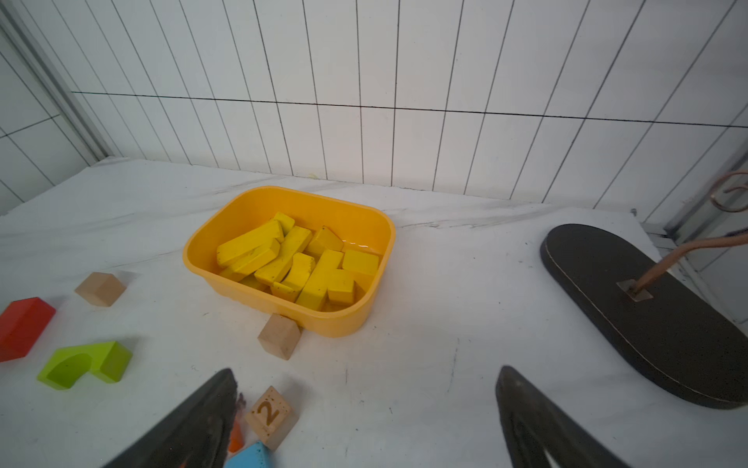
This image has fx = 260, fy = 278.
Query: How far should the jaws open to grab the numbered wooden cube located at (271,418)?
A) 1.5 in B) 2.8 in C) 5.2 in
Result: A) 1.5 in
Query: What's the depth to the numbered wooden cube located at (271,418)?
A) 8.8 in B) 3.3 in C) 14.2 in D) 5.4 in
Result: A) 8.8 in
